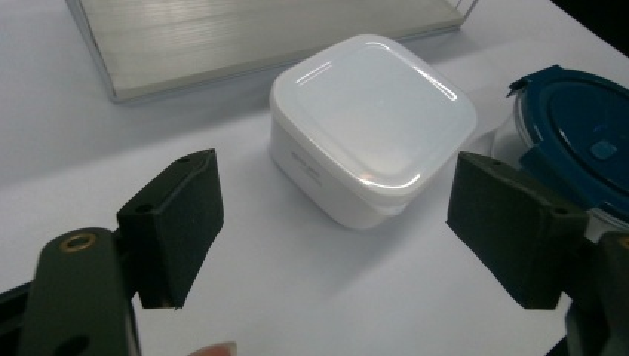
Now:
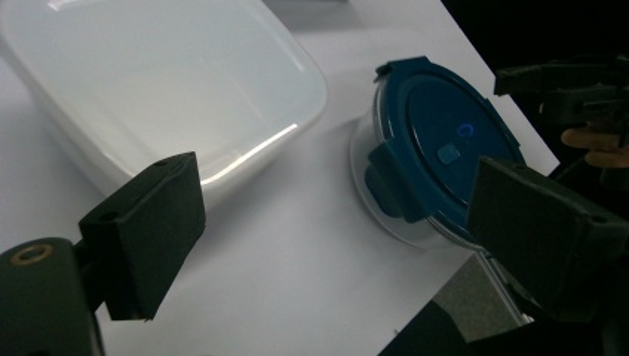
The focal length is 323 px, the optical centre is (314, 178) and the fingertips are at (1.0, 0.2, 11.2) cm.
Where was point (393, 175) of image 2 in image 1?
[549, 174]
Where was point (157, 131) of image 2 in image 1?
[364, 151]
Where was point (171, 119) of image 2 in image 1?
[370, 143]
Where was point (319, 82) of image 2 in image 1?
[469, 105]
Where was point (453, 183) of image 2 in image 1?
[614, 175]
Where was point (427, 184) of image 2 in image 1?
[586, 179]
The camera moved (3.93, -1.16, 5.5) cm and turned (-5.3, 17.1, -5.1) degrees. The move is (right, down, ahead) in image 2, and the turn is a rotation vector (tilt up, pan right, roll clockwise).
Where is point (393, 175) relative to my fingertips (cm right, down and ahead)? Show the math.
Same point in image 1: (549, 174)
Lens distortion: small, but the point shifts too little to triangulate reliably
Estimated depth ≈ 18.9 cm
Right of the camera = (x − centre x) × depth / focal length = (393 − 314) × 18.9 / 323 = 4.6 cm
Down from the camera = (y − centre y) × depth / focal length = (175 − 178) × 18.9 / 323 = -0.2 cm
From the fingertips = (right, down, depth) − fingertips = (4.6, -0.2, 18.9) − (1.0, 0.2, 11.2) = (3.6, -0.4, 7.7) cm
Would closing now pinch that exact spot? no
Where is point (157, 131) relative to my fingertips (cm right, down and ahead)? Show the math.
Same point in image 1: (364, 151)
Lens distortion: small
With the camera's turn undone = (364, 151) rotated by (5.3, -17.1, 5.1) degrees = (271, 121)
Shift in x = 271 − 157 = 114 px
Pixels from centre = 271 − 314 = -43 px
Depth = (focal length × move right − pixels from centre × move ahead) / shift = (323 × 3.93 − (-43) × 5.5) / 114 = (1269.39 − (-236.5)) / 114 = 1505.89 / 114 = 13.2 cm
Right of the camera = (x − centre x) × depth / focal length = (157 − 314) × 13.2 / 323 = -6.4 cm
Down from the camera = (y − centre y) × depth / focal length = (131 − 178) × 13.2 / 323 = -1.9 cm
From the fingertips = (right, down, depth) − fingertips = (-6.4, -1.9, 13.2) − (1.0, 0.2, 11.2) = (-7.4, -2.1, 2.0) cm
Would closing now pinch that exact spot? no
